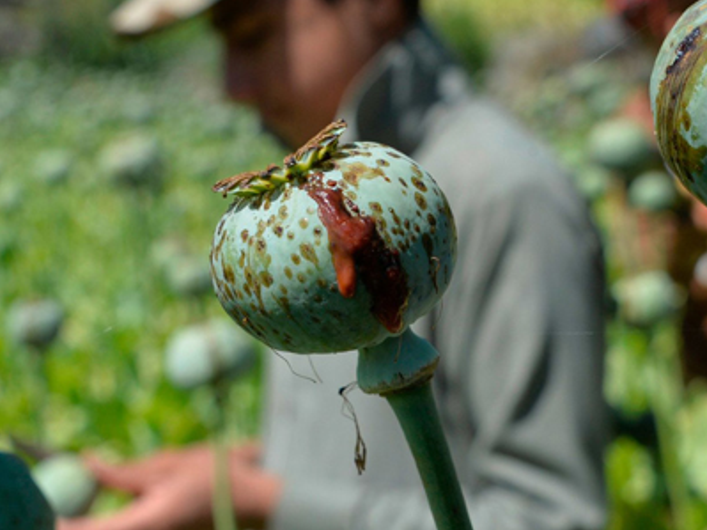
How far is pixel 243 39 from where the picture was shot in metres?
1.18

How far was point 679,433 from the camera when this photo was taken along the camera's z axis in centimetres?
164

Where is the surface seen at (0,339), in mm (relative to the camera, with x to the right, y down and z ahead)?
(-613, 129, 1986)

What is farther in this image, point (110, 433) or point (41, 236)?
point (41, 236)

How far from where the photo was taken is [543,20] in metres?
6.53

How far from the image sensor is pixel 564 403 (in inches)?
40.1

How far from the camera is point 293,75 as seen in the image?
1.12m

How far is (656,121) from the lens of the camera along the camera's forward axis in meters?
0.21

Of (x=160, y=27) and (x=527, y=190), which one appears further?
(x=160, y=27)

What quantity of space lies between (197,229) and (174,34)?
7.00m

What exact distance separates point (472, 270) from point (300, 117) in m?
0.25

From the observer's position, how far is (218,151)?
328 centimetres

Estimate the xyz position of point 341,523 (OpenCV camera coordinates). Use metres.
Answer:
(-0.01, 0.24, 1.05)

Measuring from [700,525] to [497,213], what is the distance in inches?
23.7

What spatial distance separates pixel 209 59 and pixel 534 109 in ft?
17.1

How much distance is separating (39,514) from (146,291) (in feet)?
6.01

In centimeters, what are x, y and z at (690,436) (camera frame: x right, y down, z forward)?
(48, 24, 163)

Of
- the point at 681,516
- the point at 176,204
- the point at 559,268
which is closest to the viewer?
the point at 559,268

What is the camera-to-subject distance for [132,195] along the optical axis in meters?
2.03

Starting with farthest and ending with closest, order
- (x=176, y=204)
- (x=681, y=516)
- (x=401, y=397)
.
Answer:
(x=176, y=204), (x=681, y=516), (x=401, y=397)

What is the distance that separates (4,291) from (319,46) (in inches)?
59.7

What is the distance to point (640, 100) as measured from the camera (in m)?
2.12

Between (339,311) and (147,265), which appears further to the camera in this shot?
(147,265)
